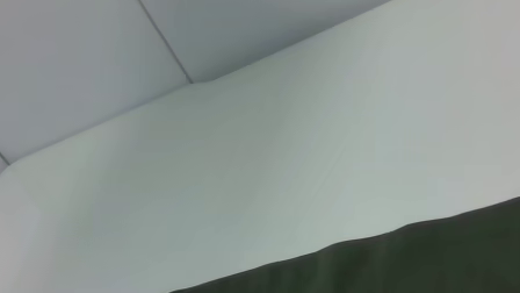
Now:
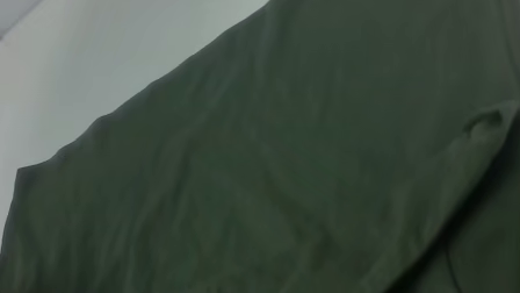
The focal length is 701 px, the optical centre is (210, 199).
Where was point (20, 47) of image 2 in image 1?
[32, 181]
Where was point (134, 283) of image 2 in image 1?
out of view
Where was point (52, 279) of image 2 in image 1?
out of view
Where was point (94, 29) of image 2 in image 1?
[118, 196]
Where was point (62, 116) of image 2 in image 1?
[65, 284]
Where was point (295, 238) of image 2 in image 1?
out of view
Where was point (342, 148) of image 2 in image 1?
out of view
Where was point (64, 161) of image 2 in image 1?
out of view
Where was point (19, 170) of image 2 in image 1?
out of view
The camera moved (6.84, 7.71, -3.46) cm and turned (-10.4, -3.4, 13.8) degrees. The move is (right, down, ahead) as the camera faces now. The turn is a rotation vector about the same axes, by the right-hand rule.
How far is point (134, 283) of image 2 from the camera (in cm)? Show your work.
Same point in image 1: out of view, so can't triangulate
Estimated depth ≈ 49.2 cm
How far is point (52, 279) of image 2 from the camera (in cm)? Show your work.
Same point in image 1: out of view, so can't triangulate
Estimated depth ≈ 58.0 cm
